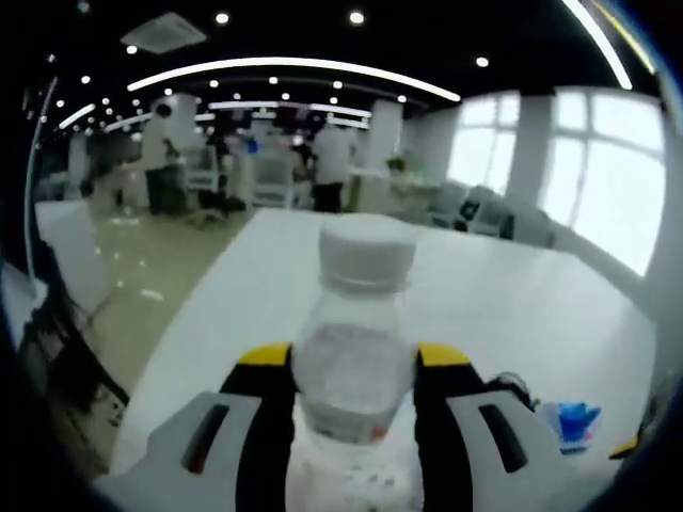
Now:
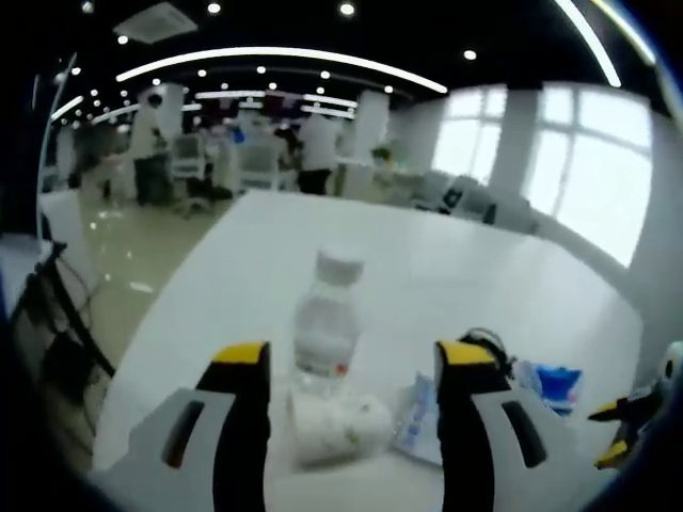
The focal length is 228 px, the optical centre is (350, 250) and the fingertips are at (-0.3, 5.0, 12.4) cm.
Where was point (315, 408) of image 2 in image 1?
[334, 485]
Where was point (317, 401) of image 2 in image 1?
[337, 476]
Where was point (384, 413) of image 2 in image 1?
[407, 484]
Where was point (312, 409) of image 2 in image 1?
[331, 487]
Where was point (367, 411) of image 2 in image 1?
[391, 485]
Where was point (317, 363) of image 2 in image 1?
[339, 428]
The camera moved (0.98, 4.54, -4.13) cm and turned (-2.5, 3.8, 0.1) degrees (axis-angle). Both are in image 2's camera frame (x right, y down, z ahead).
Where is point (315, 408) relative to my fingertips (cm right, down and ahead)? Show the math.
Same point in image 1: (334, 485)
Lens distortion: too large to triangulate
Estimated depth ≈ 14.4 cm
Right of the camera ≈ -2.7 cm
Down from the camera ≈ 12.2 cm
From the fingertips = (right, down, depth) − fingertips = (-2.7, 12.2, 14.4) − (-0.3, 5.0, 12.4) = (-2.4, 7.2, 2.0) cm
If I closed now, would that point be between the fingertips? no
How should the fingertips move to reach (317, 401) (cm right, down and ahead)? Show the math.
Same point in image 1: (337, 476)
Lens distortion: too large to triangulate
Estimated depth ≈ 15.2 cm
Right of the camera ≈ -2.7 cm
Down from the camera ≈ 12.1 cm
From the fingertips = (right, down, depth) − fingertips = (-2.7, 12.1, 15.2) − (-0.3, 5.0, 12.4) = (-2.4, 7.1, 2.8) cm
If I closed now, would that point be between the fingertips? no
